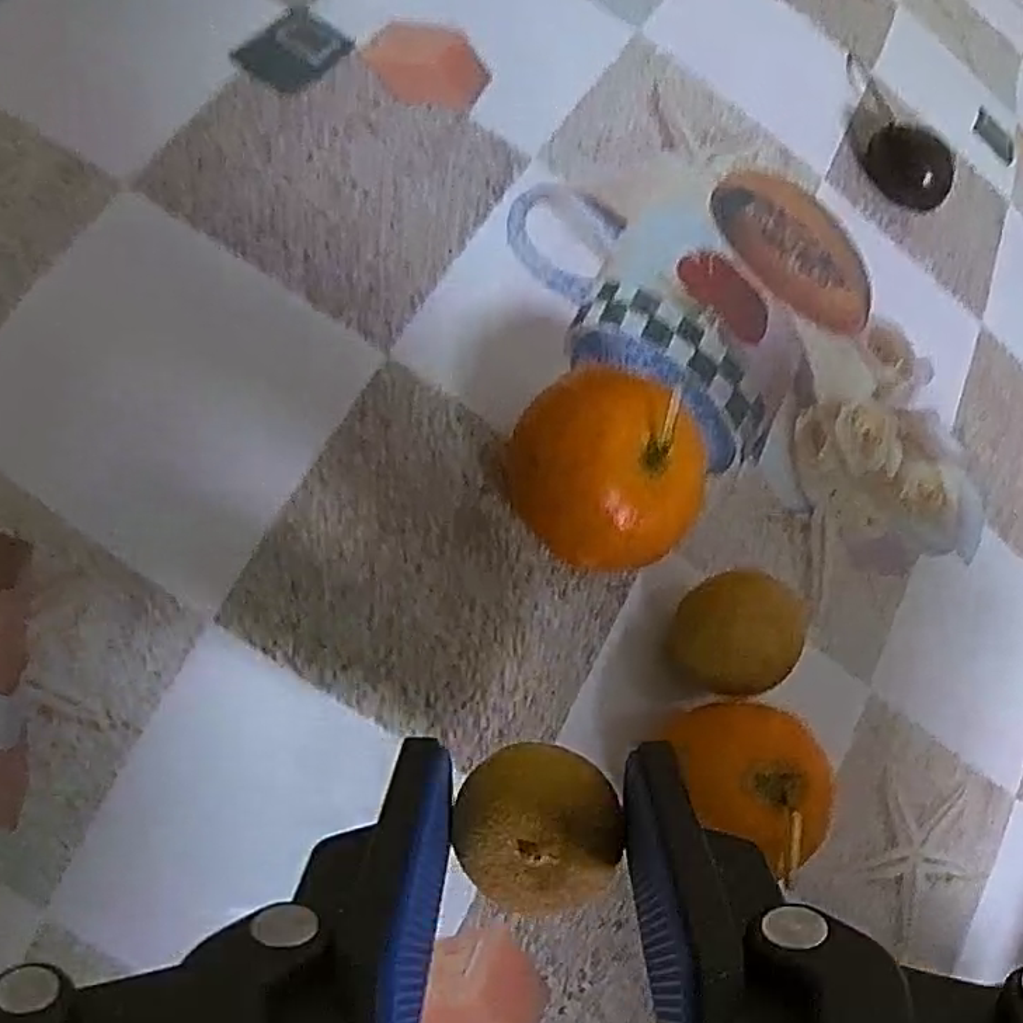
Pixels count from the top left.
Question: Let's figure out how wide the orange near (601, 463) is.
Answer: 3.6 cm.

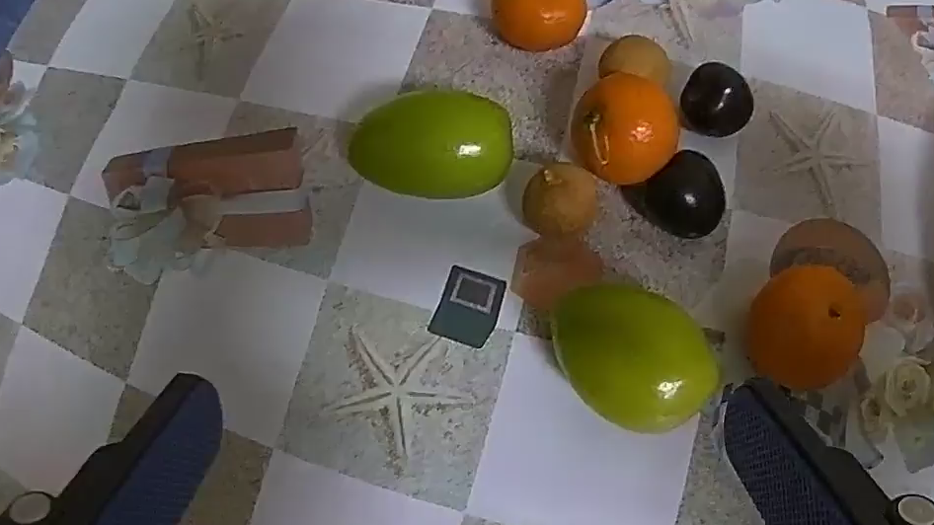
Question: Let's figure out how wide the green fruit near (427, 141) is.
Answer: 3.5 cm.

